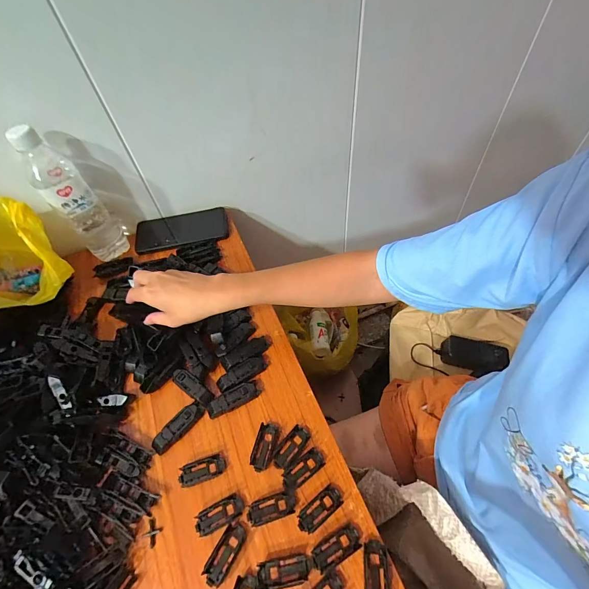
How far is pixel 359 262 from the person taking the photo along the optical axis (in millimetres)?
363

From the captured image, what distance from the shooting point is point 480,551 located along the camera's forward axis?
336 millimetres

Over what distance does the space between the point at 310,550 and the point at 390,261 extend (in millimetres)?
302

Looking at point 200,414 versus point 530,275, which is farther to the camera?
point 200,414

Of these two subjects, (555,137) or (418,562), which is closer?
(418,562)

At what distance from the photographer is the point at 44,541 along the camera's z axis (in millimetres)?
294

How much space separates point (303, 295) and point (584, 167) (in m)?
0.26

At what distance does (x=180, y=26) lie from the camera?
1.153 feet

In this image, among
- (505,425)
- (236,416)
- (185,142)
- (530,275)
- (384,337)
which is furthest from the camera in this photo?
(384,337)

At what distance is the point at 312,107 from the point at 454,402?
0.48 m

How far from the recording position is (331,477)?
33.1 cm

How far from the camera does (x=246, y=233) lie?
0.74 m

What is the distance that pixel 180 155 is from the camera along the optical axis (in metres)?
0.60

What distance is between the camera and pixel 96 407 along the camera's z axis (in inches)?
14.94

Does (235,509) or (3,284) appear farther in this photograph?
(3,284)

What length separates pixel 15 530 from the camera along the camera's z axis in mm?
296

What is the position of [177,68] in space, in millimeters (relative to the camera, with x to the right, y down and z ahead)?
(-157, -303, 421)

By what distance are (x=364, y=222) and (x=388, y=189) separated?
0.10 meters

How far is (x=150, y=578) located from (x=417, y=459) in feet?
1.20

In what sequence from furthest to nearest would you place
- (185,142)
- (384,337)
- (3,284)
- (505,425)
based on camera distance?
(384,337), (185,142), (3,284), (505,425)

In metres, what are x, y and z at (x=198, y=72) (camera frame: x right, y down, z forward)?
(-0.126, -0.292, 0.413)

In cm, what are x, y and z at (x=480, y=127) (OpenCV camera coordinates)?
(43.8, -39.2, 73.7)

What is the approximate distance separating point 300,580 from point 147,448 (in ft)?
0.71
